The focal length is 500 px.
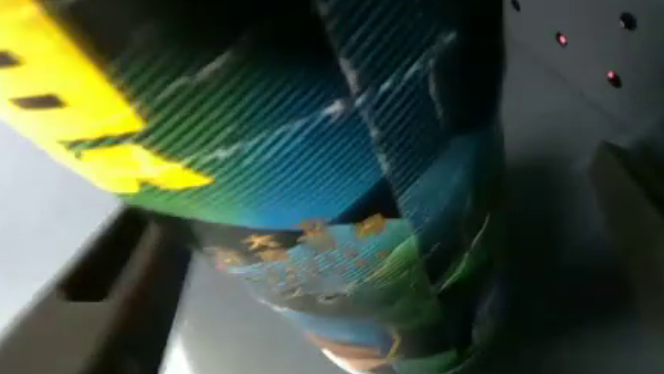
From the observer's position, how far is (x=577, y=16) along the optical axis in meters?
0.162

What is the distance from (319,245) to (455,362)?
7.5 centimetres

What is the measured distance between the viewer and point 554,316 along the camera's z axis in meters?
0.158

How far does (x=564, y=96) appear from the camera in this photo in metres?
0.188

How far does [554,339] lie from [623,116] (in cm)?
7.9

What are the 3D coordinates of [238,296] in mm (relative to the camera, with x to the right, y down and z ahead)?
(-35, 42, 199)

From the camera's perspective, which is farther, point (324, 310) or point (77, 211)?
point (77, 211)

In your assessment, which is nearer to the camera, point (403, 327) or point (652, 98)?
point (403, 327)

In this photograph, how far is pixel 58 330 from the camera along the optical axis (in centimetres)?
7.7

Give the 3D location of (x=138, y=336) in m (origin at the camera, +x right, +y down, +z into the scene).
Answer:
(-0.031, 0.024, 0.086)

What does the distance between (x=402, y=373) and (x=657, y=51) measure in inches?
4.56

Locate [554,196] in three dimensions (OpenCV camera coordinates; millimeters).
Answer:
(80, 3, 175)

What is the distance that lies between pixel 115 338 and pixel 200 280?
13.1 cm

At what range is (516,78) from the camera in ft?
0.674

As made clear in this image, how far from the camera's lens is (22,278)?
23.7cm

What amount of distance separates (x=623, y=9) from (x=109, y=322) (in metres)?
0.154

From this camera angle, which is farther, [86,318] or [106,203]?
[106,203]

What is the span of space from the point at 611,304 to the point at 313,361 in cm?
9.9

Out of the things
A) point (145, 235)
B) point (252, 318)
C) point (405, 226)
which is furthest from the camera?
point (252, 318)

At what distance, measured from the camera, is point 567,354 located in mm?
152

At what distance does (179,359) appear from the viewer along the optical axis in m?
0.192

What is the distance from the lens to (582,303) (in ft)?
0.515

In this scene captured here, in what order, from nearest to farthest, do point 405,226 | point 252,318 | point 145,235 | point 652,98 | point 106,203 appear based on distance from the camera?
1. point 405,226
2. point 145,235
3. point 652,98
4. point 252,318
5. point 106,203
